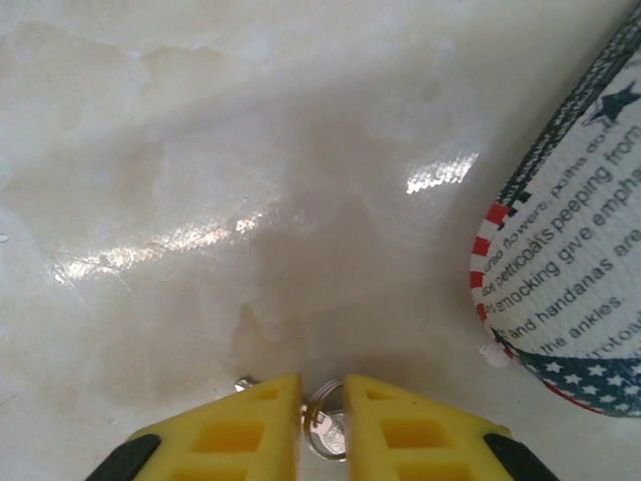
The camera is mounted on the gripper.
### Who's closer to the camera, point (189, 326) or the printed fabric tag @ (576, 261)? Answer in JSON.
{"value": "printed fabric tag @ (576, 261)"}

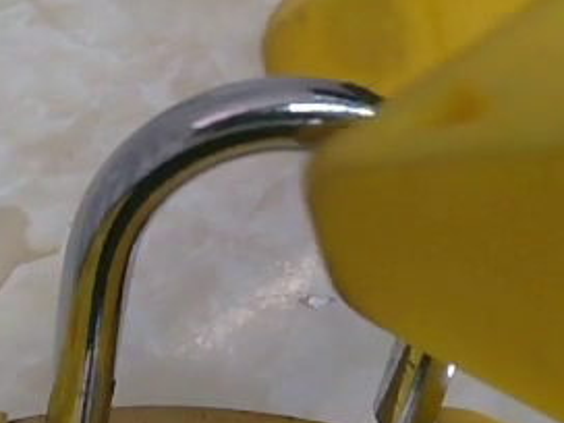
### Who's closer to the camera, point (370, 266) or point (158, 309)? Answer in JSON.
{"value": "point (370, 266)"}

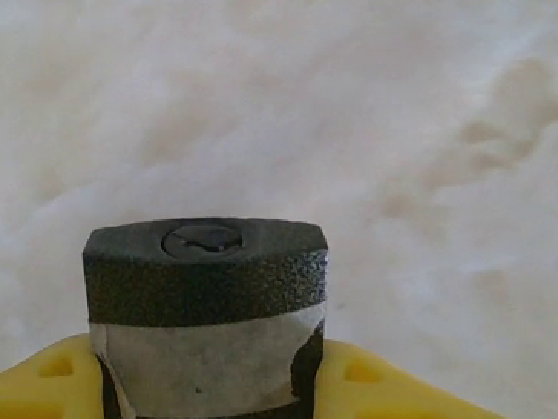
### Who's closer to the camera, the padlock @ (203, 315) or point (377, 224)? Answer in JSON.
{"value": "padlock @ (203, 315)"}

